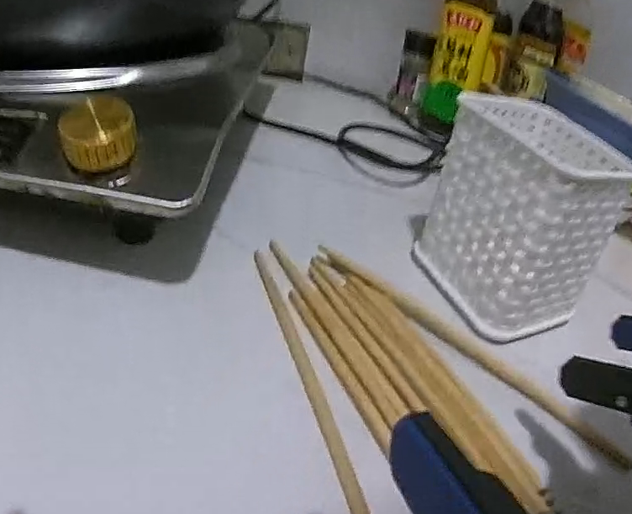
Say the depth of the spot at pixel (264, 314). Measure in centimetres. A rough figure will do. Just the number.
28

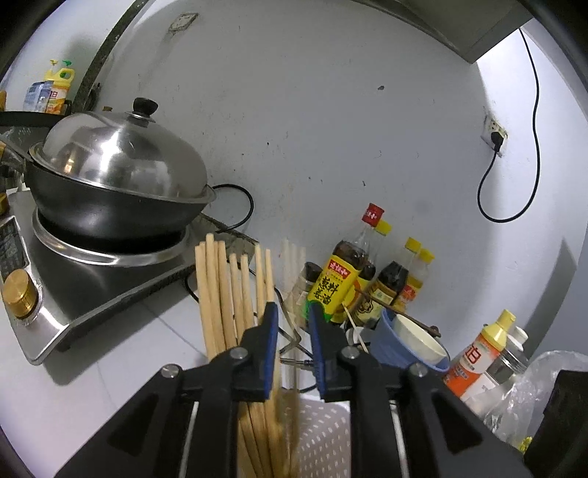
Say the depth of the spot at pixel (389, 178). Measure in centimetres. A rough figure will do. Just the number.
44

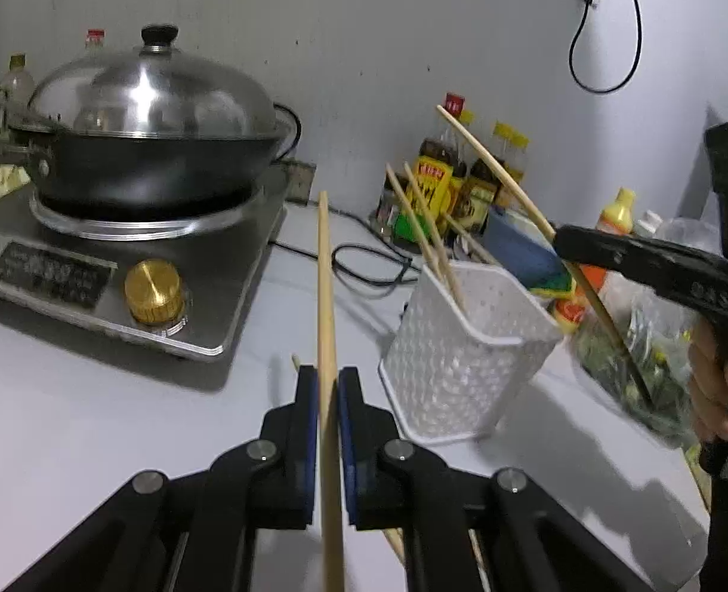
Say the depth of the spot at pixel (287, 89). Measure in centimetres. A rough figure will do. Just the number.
54

